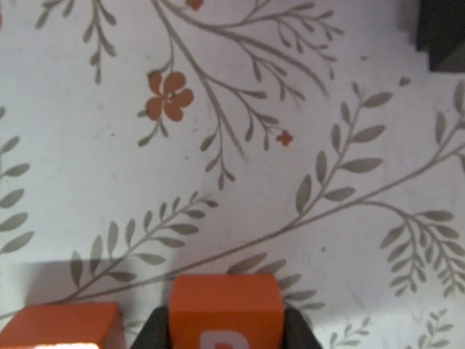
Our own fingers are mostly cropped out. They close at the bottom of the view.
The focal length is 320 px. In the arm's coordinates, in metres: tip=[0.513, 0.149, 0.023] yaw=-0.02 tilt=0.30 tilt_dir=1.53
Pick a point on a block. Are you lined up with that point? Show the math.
Block: pixel (225, 310)
Where the gripper would land: (227, 331)
Offset right in the picture ≈ -0.001 m
Offset up in the picture ≈ 0.014 m
Picture right, in the arm's axes = (cos(yaw), sin(yaw)) = (cos(-0.02), sin(-0.02)) = (1.000, -0.020)
Picture up, in the arm's axes = (-sin(yaw), cos(yaw)) = (0.020, 1.000)
Move = offset right × picture right + offset up × picture up = -0.001 × (1.000, -0.020) + 0.014 × (0.020, 1.000) = (-0.001, 0.014) m
Target = tip + move = (0.513, 0.149) + (-0.001, 0.014) = (0.512, 0.163) m
Distance to move = √((-0.001)² + 0.014²) = 0.014 m
Lined up (within 0.02 m)? 0.014 < 0.02, so yes
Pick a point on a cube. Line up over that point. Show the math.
Cube: pixel (59, 346)
Where the gripper would land: (227, 331)
Offset right in the picture ≈ -0.044 m
Offset up in the picture ≈ 0.004 m
Picture right, in the arm's axes = (cos(yaw), sin(yaw)) = (cos(-0.02), sin(-0.02)) = (1.000, -0.020)
Picture up, in the arm's axes = (-sin(yaw), cos(yaw)) = (0.020, 1.000)
Move = offset right × picture right + offset up × picture up = -0.044 × (1.000, -0.020) + 0.004 × (0.020, 1.000) = (-0.044, 0.005) m
Target = tip + move = (0.513, 0.149) + (-0.044, 0.005) = (0.469, 0.154) m
Distance to move = √((-0.044)² + 0.005²) = 0.044 m
Lined up before moving (within 0.02 m)? 0.044 ≥ 0.02, so no
